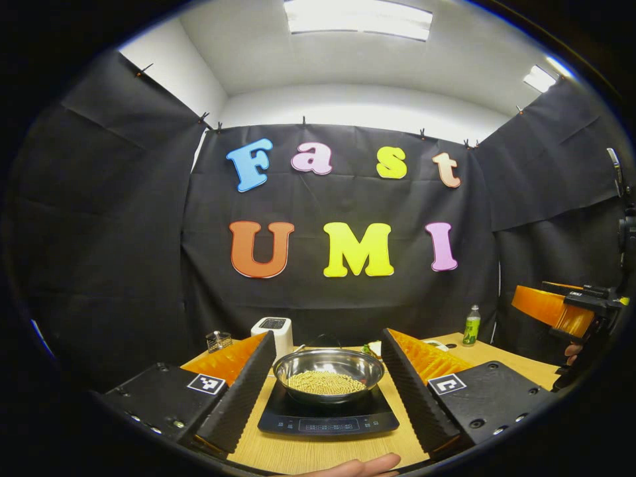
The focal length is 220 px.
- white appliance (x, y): 274,325
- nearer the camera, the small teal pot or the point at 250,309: no small teal pot in view
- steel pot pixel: 328,373
